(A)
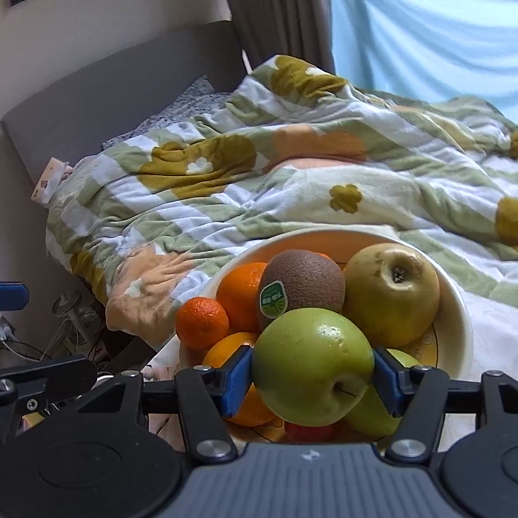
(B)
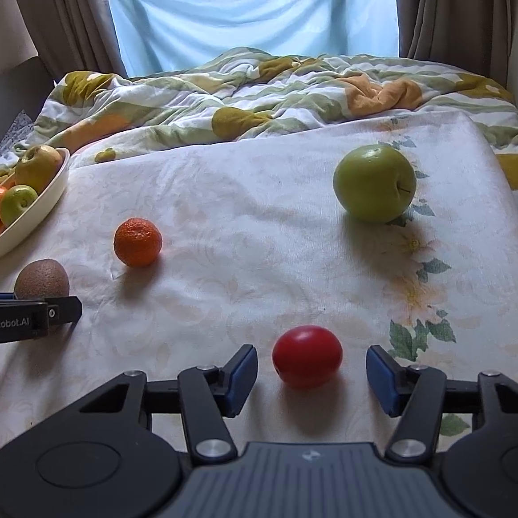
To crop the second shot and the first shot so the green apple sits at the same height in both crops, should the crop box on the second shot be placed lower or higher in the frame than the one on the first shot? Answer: higher
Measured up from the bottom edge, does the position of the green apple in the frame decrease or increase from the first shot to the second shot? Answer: increase
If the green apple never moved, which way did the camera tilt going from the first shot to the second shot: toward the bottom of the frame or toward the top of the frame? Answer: toward the bottom of the frame
